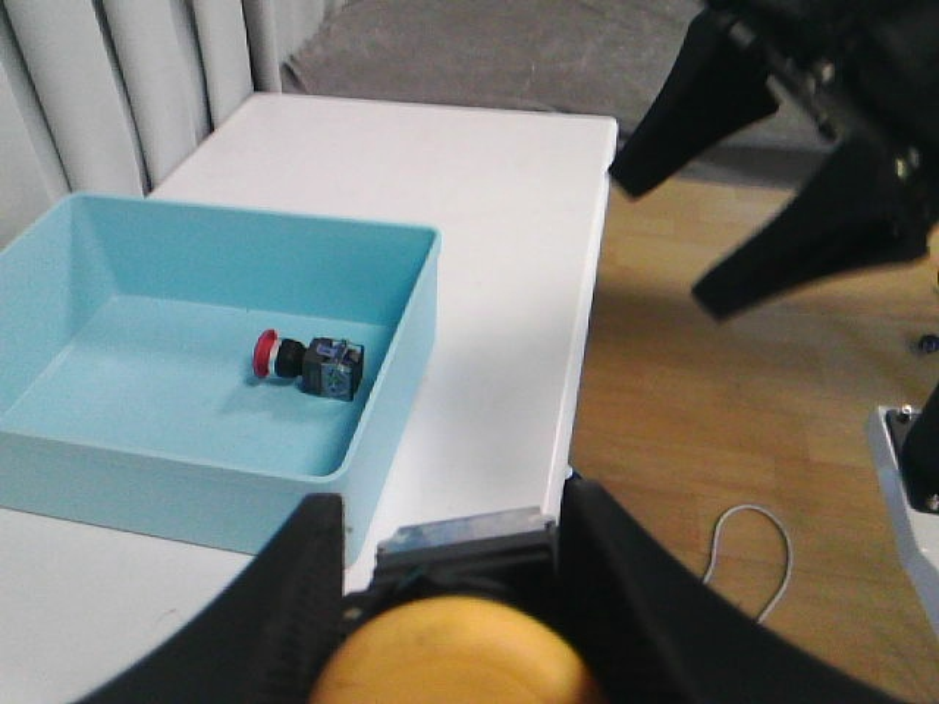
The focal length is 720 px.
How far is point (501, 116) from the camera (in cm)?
84.7
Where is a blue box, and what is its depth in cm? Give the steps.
Location: (141, 426)
Opposite edges: (192, 542), (225, 209)
Size in the image = sqrt((225 - 192)^2 + (542 - 209)^2) = 335 px
Physical size ≈ 24.1 cm
Depth = focal length * physical size / size in the image = 720 * 24.1 / 335 = 51.8 cm
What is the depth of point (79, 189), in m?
0.620
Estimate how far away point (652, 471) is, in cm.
126.3
